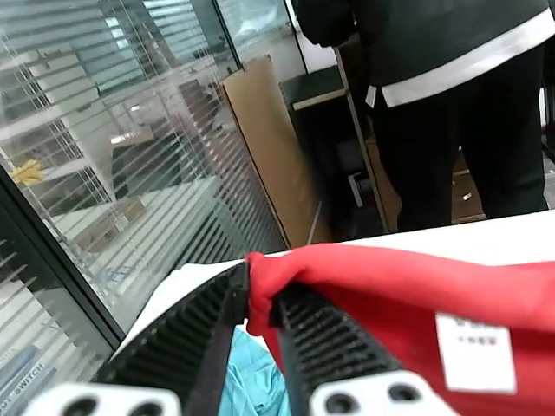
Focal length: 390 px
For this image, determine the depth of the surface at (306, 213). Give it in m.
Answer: roughly 1.607 m
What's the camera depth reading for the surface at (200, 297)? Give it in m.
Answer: roughly 0.108 m
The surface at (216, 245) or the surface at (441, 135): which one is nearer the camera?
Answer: the surface at (441, 135)
